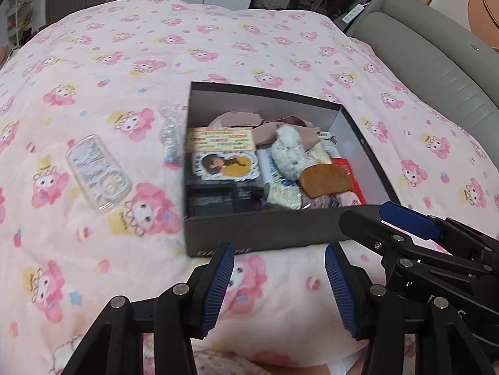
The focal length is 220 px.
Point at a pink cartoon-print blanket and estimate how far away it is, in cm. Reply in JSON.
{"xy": [291, 319], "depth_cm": 24.8}
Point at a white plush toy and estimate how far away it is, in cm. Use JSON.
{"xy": [289, 155], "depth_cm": 33.2}
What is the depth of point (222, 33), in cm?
65.1
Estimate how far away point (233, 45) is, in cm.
62.1
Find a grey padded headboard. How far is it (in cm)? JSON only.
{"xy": [454, 92], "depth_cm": 65.8}
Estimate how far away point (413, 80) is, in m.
0.817
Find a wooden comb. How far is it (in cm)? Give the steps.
Location: (321, 178)
Edges: (322, 163), (327, 194)
Size in pixels = sqrt((327 - 322)^2 + (194 - 163)^2) = 31 px
Physical size: about 5.1 cm
Distance from the camera = focal length * physical size / size in pixels = 220 * 5.1 / 31 = 36.2 cm
